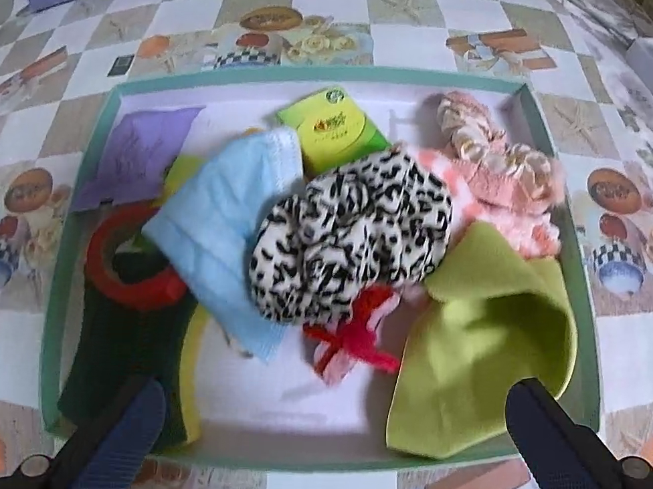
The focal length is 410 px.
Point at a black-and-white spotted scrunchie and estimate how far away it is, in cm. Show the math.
Location: (374, 220)
Opposite edges: (250, 290), (447, 189)
Apparent size = √((447 - 250)² + (290 - 189)²) = 221 px
Real size ≈ 9.6 cm
Depth = focal length × real size / apparent size = 410 × 9.6 / 221 = 17.8 cm
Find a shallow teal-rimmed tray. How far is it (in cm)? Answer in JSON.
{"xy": [336, 431], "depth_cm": 19.5}
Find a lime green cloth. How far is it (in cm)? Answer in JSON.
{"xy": [496, 325], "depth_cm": 17.4}
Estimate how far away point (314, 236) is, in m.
0.163
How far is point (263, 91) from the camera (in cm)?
26.3
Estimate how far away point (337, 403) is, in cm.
20.0
